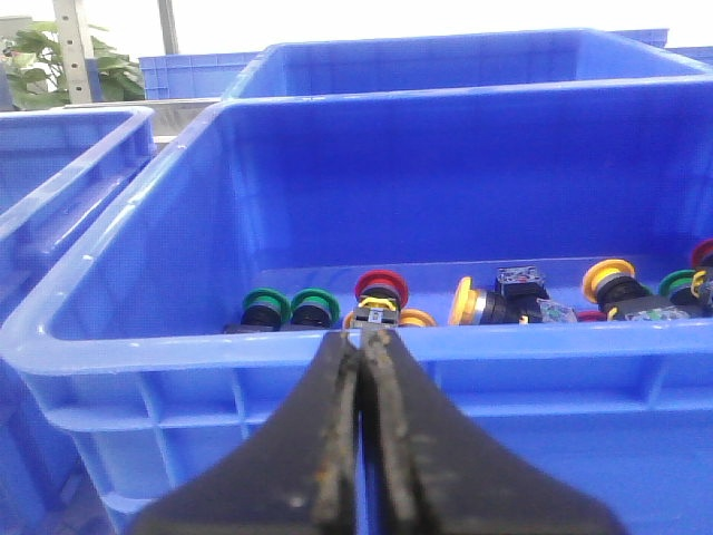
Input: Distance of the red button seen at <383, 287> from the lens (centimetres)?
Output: 37.0 centimetres, roughly.
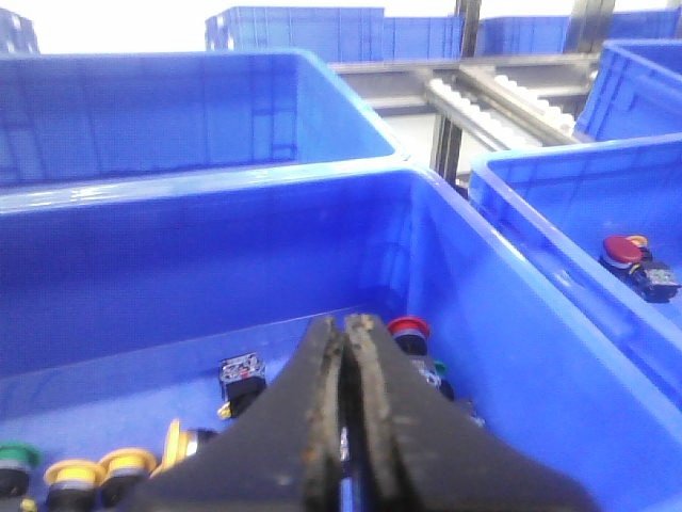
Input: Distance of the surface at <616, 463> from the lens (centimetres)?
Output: 28.9 centimetres, roughly.
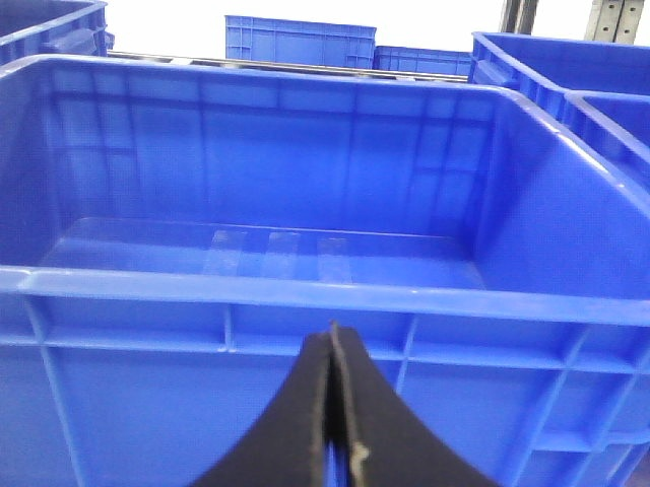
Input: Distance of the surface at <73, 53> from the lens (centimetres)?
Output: 54.2 centimetres, roughly.
